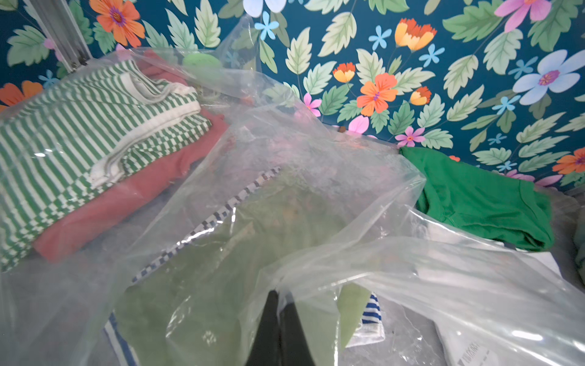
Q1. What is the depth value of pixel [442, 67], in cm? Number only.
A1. 35.3

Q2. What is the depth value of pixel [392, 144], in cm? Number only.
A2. 47.9

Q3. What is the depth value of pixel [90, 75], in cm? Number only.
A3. 25.7

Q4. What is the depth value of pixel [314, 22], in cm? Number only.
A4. 33.2

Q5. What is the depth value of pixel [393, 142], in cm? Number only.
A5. 48.1

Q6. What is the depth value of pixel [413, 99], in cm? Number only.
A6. 40.1

